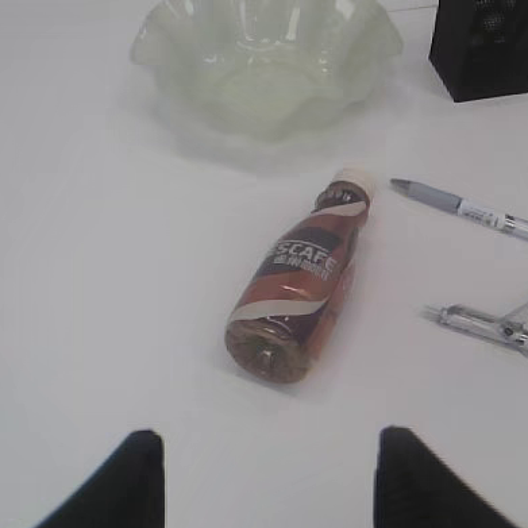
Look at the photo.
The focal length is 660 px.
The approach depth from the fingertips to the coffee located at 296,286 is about 0.259 metres.
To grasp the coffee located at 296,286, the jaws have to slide right.
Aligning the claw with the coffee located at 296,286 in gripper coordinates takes 0.018 metres right and 0.056 metres down.
